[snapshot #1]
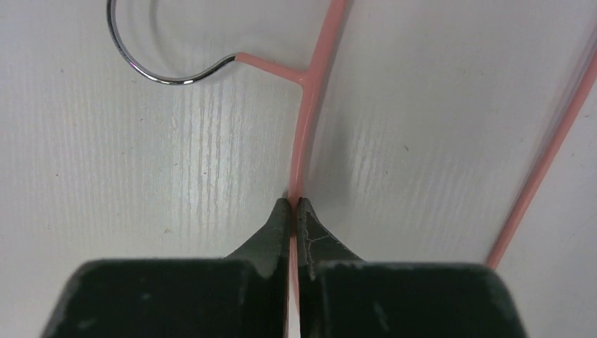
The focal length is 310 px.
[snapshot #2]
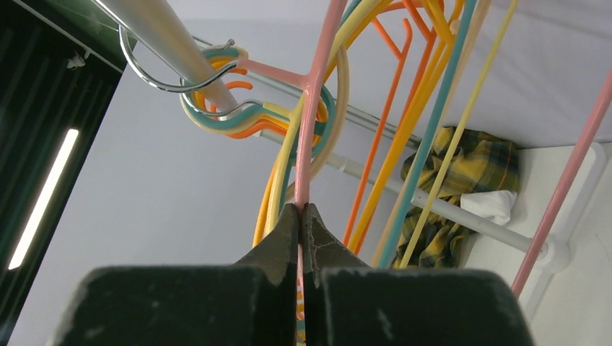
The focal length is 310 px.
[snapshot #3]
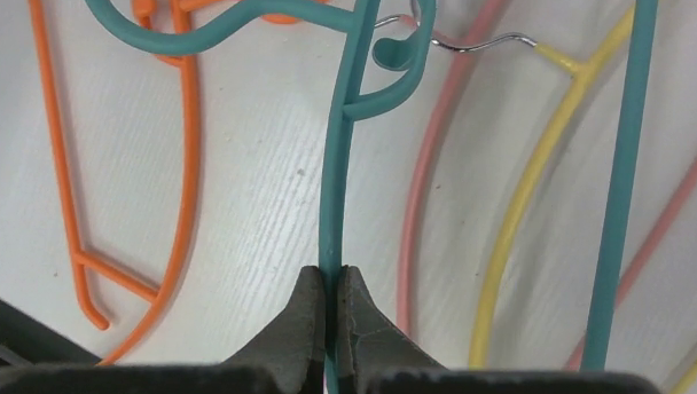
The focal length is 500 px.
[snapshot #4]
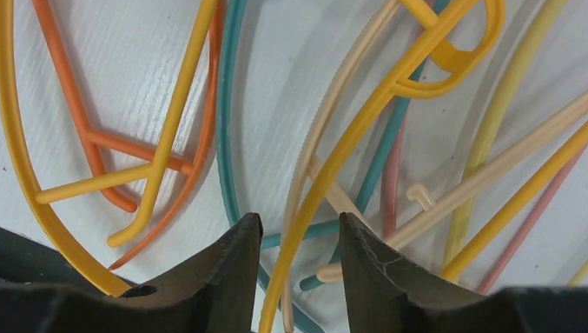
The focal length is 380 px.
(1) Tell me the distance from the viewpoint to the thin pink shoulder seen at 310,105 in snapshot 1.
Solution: 0.140m.
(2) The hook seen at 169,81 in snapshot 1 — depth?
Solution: 0.140m.
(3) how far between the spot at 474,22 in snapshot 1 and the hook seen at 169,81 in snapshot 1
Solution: 0.138m.
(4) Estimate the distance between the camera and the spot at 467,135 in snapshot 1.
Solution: 0.141m.
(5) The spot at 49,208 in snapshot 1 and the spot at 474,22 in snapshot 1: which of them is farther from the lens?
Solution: The spot at 49,208 in snapshot 1.
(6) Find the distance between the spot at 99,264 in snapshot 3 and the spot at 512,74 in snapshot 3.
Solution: 0.242m.
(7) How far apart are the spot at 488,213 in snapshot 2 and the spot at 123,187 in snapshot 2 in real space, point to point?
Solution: 0.872m.
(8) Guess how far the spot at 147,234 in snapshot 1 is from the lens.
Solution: 0.161m.
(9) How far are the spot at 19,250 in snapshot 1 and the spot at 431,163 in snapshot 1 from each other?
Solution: 0.224m.
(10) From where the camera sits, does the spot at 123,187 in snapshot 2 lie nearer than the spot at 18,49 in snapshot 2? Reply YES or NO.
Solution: YES.
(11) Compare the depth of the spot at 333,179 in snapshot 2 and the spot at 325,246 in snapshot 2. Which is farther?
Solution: The spot at 333,179 in snapshot 2.
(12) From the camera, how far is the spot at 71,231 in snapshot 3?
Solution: 0.281m.
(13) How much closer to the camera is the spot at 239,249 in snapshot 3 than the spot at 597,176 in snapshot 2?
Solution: 0.207m.
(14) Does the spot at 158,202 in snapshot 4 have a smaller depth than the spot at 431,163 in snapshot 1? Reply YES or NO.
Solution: NO.
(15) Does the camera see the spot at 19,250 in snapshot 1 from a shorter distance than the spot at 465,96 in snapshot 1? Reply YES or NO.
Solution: NO.
